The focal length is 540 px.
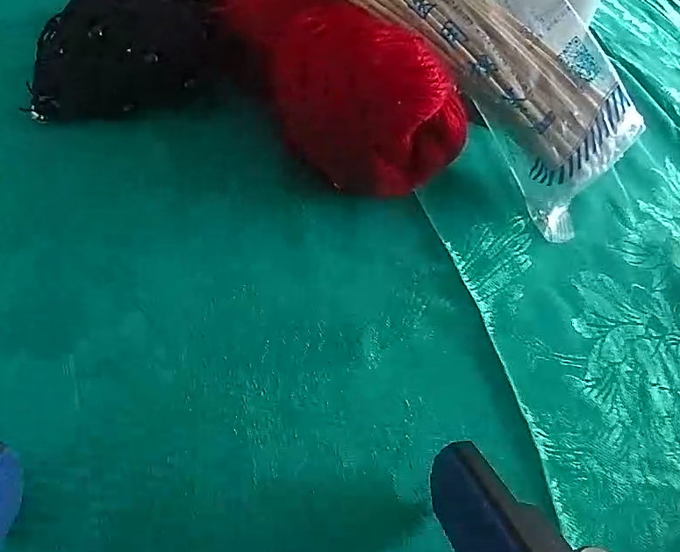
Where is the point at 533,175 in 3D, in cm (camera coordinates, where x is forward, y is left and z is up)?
(18.0, -6.9, 3.5)

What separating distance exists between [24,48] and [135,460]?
0.637 ft

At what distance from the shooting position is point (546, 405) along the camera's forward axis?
14.8cm

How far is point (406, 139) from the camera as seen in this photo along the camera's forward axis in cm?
14.9

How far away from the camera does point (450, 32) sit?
0.157m

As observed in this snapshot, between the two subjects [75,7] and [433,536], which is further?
[75,7]

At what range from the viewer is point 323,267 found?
0.520ft

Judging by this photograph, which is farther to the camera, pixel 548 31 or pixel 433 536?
pixel 548 31

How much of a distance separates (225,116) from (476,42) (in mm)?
94

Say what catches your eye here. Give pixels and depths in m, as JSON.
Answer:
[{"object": "red yarn ball", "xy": [355, 98], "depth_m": 0.143}]

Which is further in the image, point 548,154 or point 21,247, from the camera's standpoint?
point 548,154

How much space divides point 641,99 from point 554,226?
0.184 meters

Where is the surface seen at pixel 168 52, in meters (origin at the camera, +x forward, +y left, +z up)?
(0.162, 0.054, 0.075)

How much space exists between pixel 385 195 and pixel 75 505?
0.413 feet

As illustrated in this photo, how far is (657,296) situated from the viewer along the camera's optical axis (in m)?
0.192

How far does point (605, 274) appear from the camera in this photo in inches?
7.49

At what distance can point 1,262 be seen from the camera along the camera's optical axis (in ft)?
0.434

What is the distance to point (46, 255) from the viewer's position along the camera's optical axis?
13.8 cm
